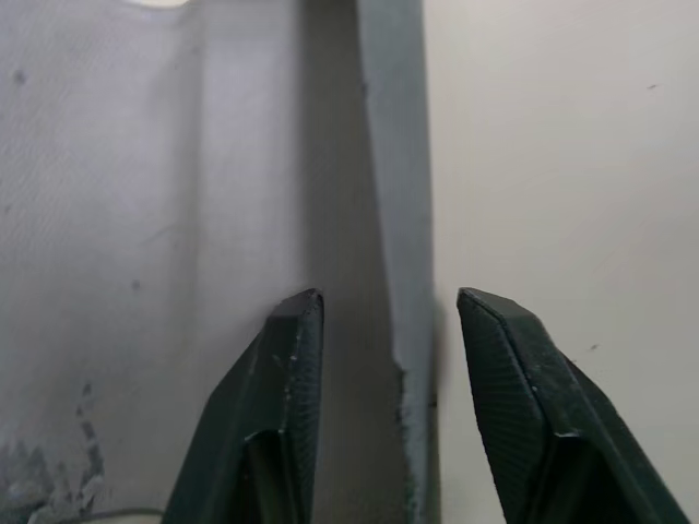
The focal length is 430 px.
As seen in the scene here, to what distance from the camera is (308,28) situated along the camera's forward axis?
0.118 m

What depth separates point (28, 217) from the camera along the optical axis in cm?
10.5

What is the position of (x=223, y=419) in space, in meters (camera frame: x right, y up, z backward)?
(-0.019, -0.023, -0.064)

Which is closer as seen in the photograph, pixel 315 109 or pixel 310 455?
pixel 310 455

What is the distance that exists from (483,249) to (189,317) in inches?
2.92

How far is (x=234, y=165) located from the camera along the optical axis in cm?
11.2

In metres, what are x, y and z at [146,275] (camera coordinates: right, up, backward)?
(-0.055, -0.003, -0.114)

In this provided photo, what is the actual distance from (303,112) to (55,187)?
67 millimetres

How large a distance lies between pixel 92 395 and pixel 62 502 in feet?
0.079

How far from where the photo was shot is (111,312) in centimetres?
10.6

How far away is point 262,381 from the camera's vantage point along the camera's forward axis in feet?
0.221

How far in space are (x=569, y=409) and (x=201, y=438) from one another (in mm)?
54

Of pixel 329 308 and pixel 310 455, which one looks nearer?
pixel 310 455

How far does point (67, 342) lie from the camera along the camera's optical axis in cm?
10.3

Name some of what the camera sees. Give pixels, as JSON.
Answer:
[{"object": "case wall", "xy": [399, 218]}]

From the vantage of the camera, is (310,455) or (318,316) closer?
(310,455)

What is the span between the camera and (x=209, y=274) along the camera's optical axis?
0.354 feet

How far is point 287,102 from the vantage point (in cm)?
11.6
